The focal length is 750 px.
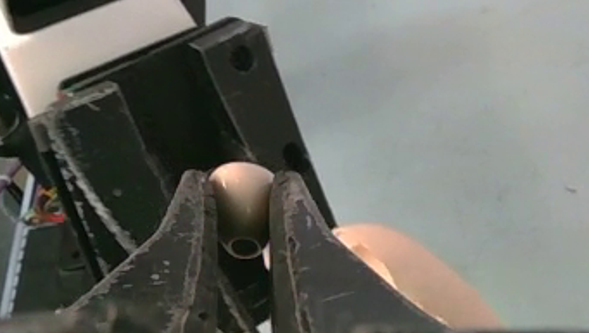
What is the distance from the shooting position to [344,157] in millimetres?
548

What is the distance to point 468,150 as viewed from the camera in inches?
20.49

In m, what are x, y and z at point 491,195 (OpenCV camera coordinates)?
(0.127, 0.018, 0.498)

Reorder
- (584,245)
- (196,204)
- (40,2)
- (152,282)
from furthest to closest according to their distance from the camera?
(584,245) > (40,2) > (196,204) > (152,282)

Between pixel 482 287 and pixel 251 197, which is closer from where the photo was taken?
pixel 251 197

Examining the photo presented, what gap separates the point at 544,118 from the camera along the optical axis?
520 millimetres

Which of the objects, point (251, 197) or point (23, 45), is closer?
point (251, 197)

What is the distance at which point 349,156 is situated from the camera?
21.59 inches

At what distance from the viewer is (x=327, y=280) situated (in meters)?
0.092

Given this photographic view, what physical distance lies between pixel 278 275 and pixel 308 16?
22.35 inches

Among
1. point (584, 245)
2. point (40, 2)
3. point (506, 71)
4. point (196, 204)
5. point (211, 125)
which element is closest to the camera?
point (196, 204)

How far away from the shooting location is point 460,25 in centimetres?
59.1

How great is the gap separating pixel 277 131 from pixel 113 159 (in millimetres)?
48

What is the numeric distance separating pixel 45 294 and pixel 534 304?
1.107ft

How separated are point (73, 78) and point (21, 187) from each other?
1.457 ft

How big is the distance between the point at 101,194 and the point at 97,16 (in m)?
0.057

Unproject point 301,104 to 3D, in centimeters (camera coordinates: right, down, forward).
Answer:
(0.5, -5.0, 59.1)

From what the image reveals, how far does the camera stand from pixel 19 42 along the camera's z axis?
21.1cm

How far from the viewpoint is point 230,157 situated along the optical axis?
0.228 meters

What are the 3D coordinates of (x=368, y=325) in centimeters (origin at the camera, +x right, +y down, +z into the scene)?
(0.7, 1.6, 7.9)

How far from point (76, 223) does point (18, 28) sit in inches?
2.43

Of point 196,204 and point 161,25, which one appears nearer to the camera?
point 196,204

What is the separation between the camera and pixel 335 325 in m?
0.079
